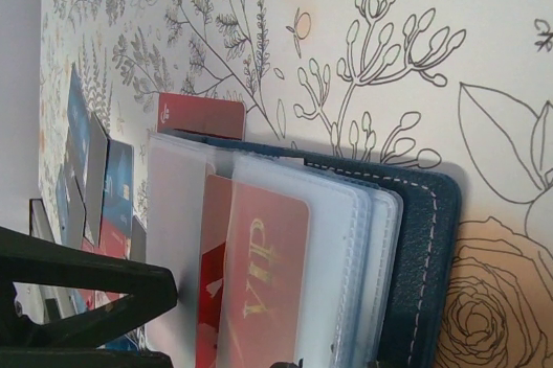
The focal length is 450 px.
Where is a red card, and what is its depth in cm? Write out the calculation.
Location: (203, 116)
Endpoints: (199, 133), (203, 99)
Apparent size = sqrt((203 - 199)^2 + (133 - 99)^2) = 34 px
Actual size ≈ 1.3 cm
Depth = focal length * actual size / apparent size = 450 * 1.3 / 34 = 17.2 cm
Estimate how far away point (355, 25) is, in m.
0.105
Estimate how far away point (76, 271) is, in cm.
15.1
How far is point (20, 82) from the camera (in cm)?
55.1
